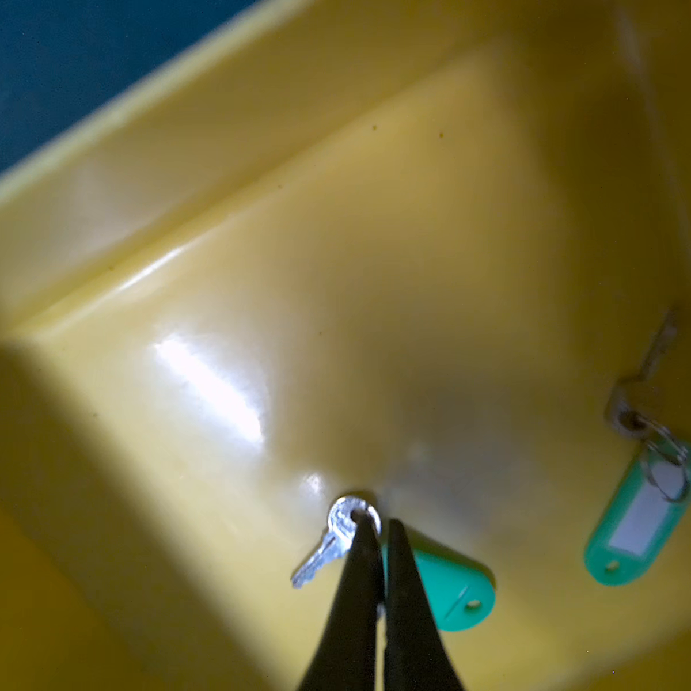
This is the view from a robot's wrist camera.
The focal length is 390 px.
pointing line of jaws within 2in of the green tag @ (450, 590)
Yes.
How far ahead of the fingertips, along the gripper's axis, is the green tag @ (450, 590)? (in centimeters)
Looks like 1.0cm.
